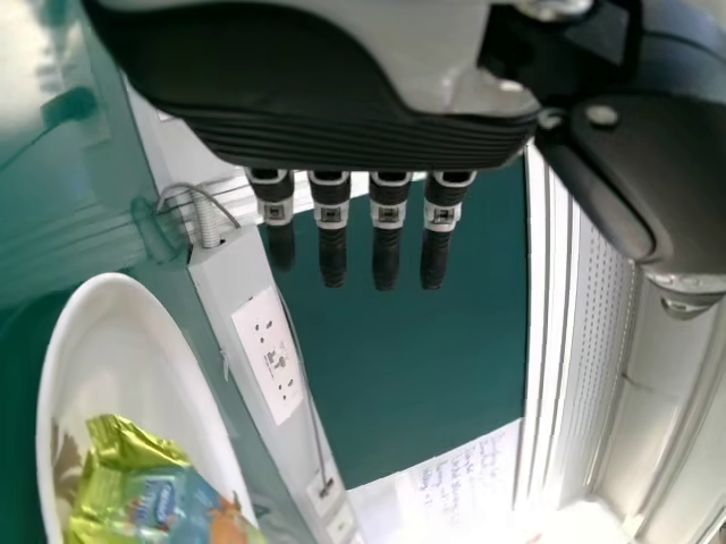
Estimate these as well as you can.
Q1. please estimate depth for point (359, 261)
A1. 63.0 cm, roughly.

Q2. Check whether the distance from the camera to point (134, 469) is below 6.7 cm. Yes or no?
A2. No

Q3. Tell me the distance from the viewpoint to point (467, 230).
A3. That's 67.4 cm.

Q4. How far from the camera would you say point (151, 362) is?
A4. I'd estimate 26.8 cm.

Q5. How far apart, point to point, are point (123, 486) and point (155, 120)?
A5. About 36.6 cm.

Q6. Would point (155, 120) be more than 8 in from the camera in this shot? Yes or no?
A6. Yes

